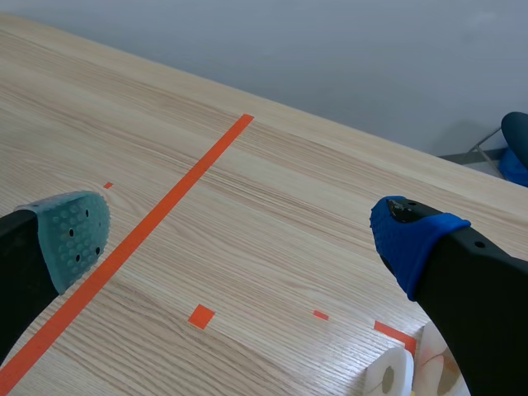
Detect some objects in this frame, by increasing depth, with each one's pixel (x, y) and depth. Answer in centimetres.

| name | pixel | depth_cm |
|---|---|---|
| white plastic part | [391, 374] | 24.4 |
| white plastic part | [437, 373] | 26.3 |

